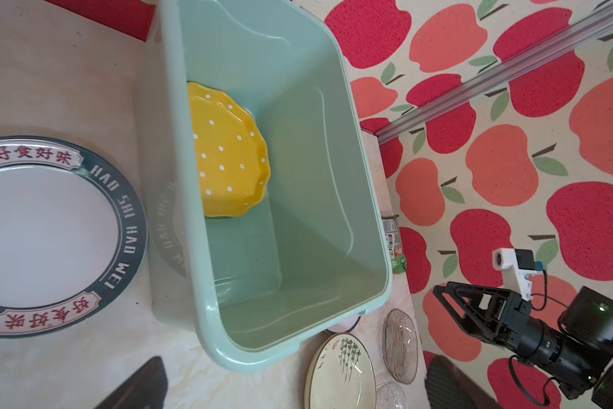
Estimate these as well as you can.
Input: With a reach of 590 millimetres from the fingertips, would the gripper be unable to touch the lettered plate at (27, 221) without moving the arm?
Output: no
Input: Which side is the lettered plate at (27, 221) on compared to the yellow plate at (233, 167) in the image, right or left?
Output: left
Input: I need the image direction: is the lettered plate at (27, 221) up or down from the lettered-rim plate at (4, 324) in this shot?
Output: up
